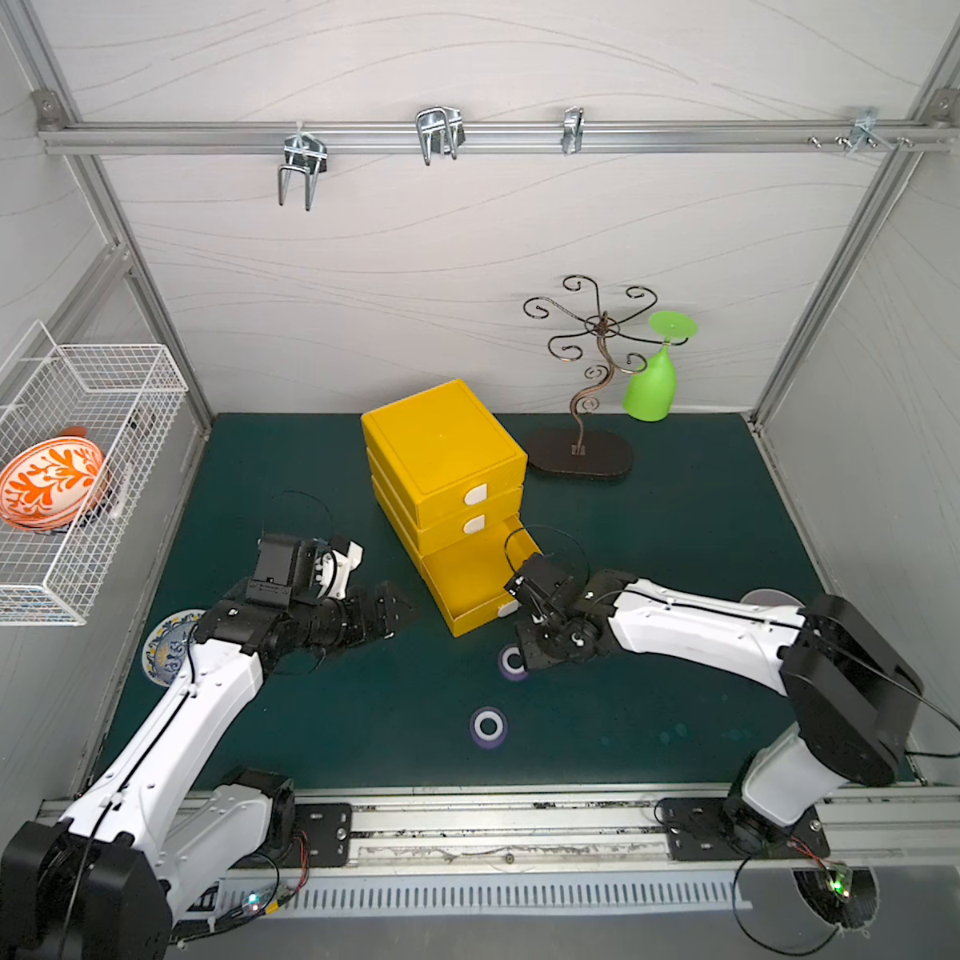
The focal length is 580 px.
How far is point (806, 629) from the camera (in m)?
0.490
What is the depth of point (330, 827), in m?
0.754
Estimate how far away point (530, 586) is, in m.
0.705
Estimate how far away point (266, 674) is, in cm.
56.6
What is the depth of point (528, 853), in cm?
74.0
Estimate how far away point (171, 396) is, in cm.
79.1
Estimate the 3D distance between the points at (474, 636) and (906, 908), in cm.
62.5
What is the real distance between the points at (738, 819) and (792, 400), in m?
0.845
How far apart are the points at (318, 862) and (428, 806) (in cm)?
15.0
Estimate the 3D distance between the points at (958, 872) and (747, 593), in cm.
39.9
